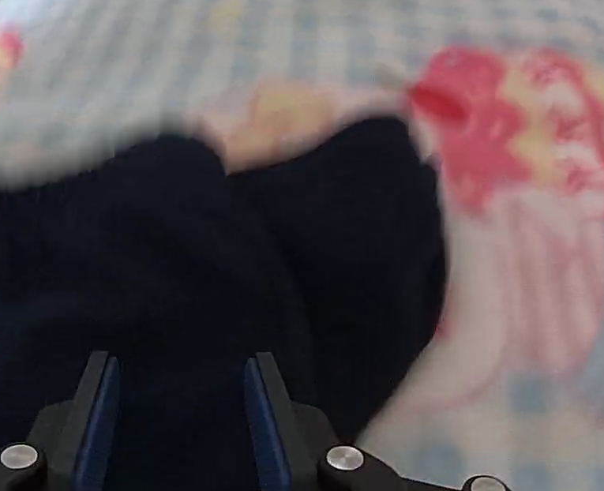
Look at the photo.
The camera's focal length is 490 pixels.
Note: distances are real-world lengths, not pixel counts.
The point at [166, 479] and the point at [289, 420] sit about 52 mm from each other.
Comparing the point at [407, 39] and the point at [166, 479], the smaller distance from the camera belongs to the point at [166, 479].
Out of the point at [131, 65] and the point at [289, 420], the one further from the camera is the point at [131, 65].
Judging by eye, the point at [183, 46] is 249 mm from the camera.
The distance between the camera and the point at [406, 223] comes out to 150 mm.
